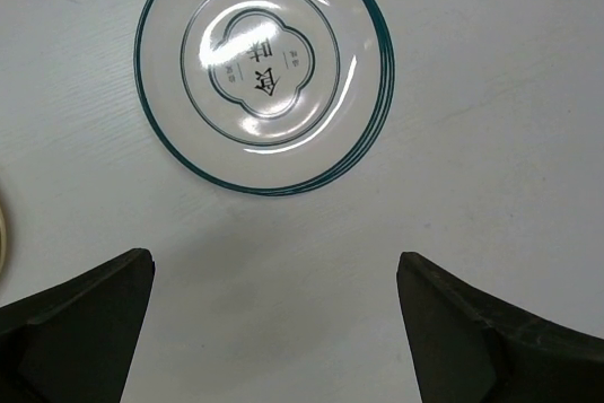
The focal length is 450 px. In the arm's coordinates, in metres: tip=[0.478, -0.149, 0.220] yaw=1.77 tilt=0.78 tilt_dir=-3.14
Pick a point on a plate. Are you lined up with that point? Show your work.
Plate: at (265, 59)
Going straight down, the gripper lands at: (234, 201)
Gap right in the picture ≈ 0.024 m
Gap up in the picture ≈ 0.108 m
Picture right, in the arm's axes = (cos(yaw), sin(yaw)) = (cos(1.77), sin(1.77)) = (-0.198, 0.980)
Picture up, in the arm's axes = (-sin(yaw), cos(yaw)) = (-0.980, -0.198)
Move = gap right × picture right + gap up × picture up = 0.024 × (-0.198, 0.980) + 0.108 × (-0.980, -0.198) = (-0.111, 0.002) m
Target = tip + move = (0.478, -0.149) + (-0.111, 0.002) = (0.367, -0.147) m
Distance to move = √((-0.111)² + 0.002²) = 0.111 m
Lined up (within 0.02 m)? 0.111 ≥ 0.02, so no
